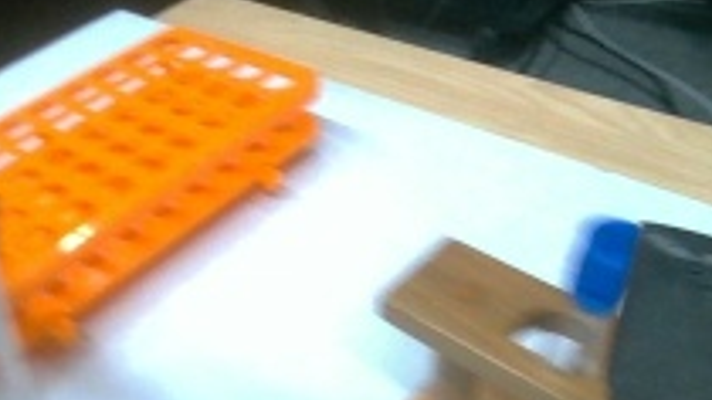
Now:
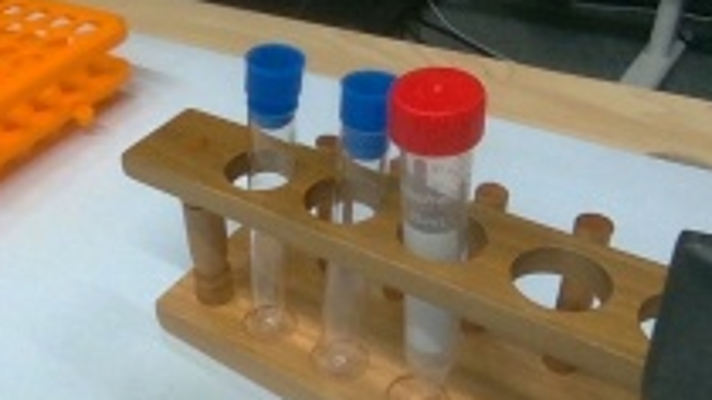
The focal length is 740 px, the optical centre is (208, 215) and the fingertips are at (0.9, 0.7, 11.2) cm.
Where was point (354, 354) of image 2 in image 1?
out of view
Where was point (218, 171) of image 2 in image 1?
[497, 333]
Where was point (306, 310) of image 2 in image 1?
out of view
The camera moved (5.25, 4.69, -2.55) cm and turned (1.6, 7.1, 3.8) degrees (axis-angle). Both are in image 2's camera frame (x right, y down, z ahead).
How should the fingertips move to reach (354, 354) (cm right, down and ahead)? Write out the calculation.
Same point in image 1: out of view, so can't triangulate
Depth ~ 24.6 cm
Right of the camera = (x - centre x) * depth / focal length = (354 - 208) * 24.6 / 740 = 4.9 cm
Down from the camera = (y - centre y) * depth / focal length = (354 - 215) * 24.6 / 740 = 4.6 cm
Offset = (right, down, depth) - fingertips = (4.9, 4.6, 24.6) - (0.9, 0.7, 11.2) = (4.0, 3.9, 13.4) cm
Between the fingers? no
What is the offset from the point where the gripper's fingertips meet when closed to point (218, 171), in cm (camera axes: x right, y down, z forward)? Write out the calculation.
Same point in image 1: (497, 333)
Lens distortion: small
Without the rotation = (497, 333) rotated by (-1.6, -7.1, -3.8) degrees = (404, 333)
Parallax in x = 404 - 218 = 186 px
Pixels from centre = 404 - 208 = 196 px
Depth = (focal length * move right - pixels from centre * move ahead) / parallax = (740 * 5.25 - 196 * (-2.55)) / 186 = (3885 - (-499.8)) / 186 = 4384.8 / 186 = 23.6 cm
Right of the camera = (x - centre x) * depth / focal length = (218 - 208) * 23.6 / 740 = 0.3 cm
Down from the camera = (y - centre y) * depth / focal length = (171 - 215) * 23.6 / 740 = -1.4 cm
Offset = (right, down, depth) - fingertips = (0.3, -1.4, 23.6) - (0.9, 0.7, 11.2) = (-0.6, -2.1, 12.4) cm
Between the fingers? no
